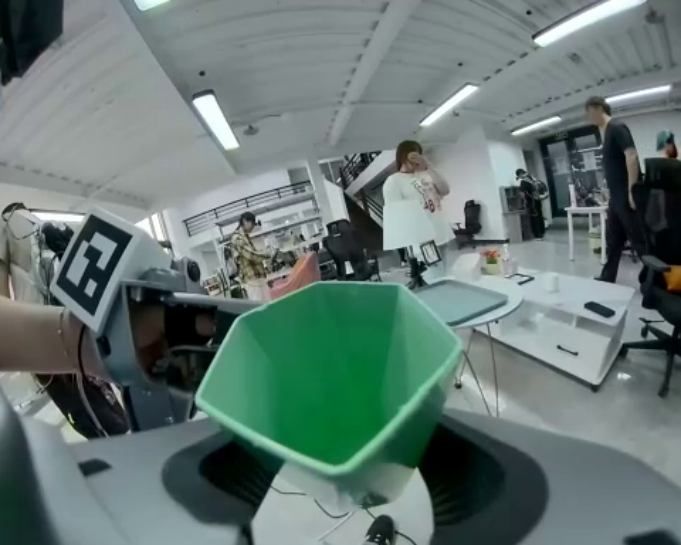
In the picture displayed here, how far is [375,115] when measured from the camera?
3.33 m

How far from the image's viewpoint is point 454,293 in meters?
0.71

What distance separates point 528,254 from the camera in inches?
119.23

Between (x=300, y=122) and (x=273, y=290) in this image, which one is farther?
(x=300, y=122)

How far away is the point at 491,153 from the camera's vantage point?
4021 mm

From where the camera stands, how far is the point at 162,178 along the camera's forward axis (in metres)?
2.89

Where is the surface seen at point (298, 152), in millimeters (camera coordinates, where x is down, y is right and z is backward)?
(-2418, -833, -4057)

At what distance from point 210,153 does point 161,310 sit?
12.778 feet

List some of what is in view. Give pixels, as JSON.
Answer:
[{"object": "green cup", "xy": [327, 365]}]

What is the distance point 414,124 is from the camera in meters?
3.90

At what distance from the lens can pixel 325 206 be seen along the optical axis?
167.06 inches

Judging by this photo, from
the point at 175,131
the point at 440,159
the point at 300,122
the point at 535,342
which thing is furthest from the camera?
the point at 440,159

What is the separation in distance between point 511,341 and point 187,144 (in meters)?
4.19

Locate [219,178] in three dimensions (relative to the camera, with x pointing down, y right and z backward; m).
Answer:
(-1.901, -2.357, -3.795)

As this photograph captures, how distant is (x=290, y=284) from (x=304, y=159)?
9.395ft

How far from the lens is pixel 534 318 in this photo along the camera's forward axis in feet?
4.27

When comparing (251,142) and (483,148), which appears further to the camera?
(483,148)

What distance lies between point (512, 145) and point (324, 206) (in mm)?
4809
